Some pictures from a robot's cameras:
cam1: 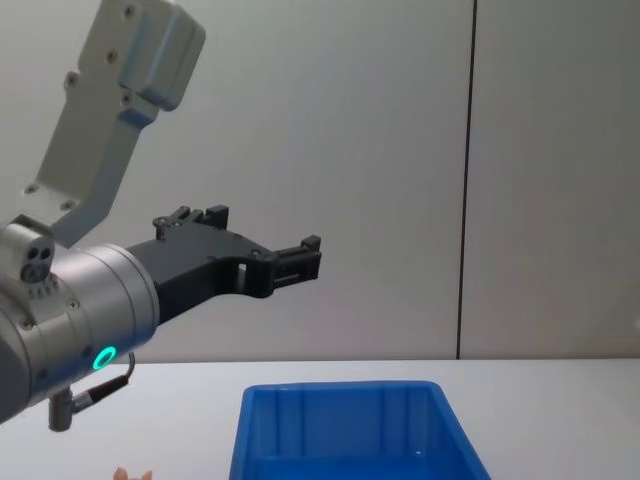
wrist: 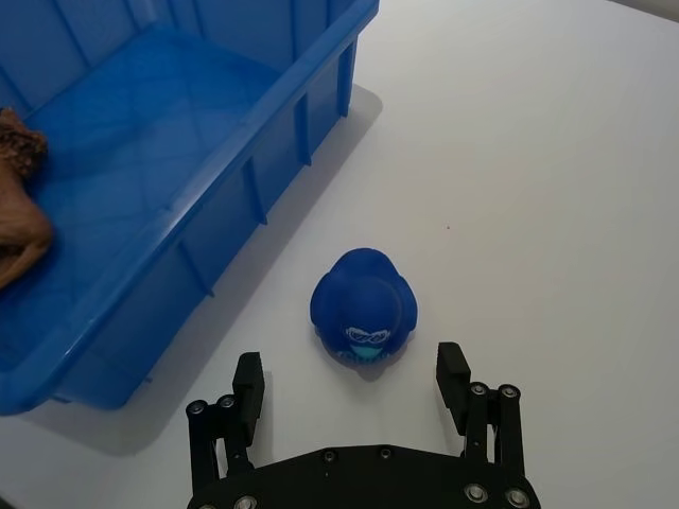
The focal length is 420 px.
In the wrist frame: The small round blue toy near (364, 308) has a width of 5 cm.
